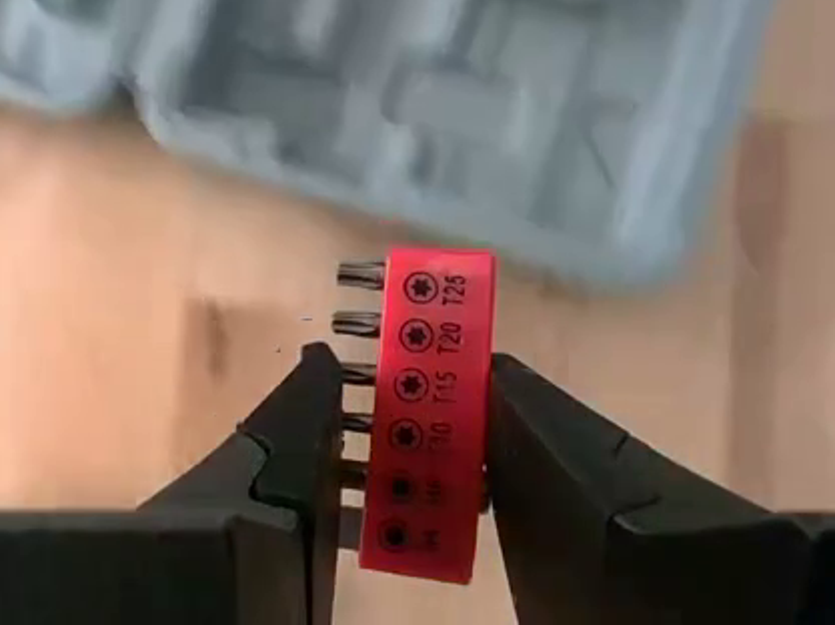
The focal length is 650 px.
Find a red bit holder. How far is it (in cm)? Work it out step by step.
Position in the image: (425, 405)
Endpoints: (418, 577), (441, 249)
Apparent size = √((441 − 418)² + (577 − 249)²) = 329 px
Actual size ≈ 4.7 cm
Depth = focal length × actual size ÷ apparent size = 650 × 4.7 ÷ 329 = 9.3 cm
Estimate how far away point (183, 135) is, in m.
0.16
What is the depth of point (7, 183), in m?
0.18
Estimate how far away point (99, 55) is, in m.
0.18
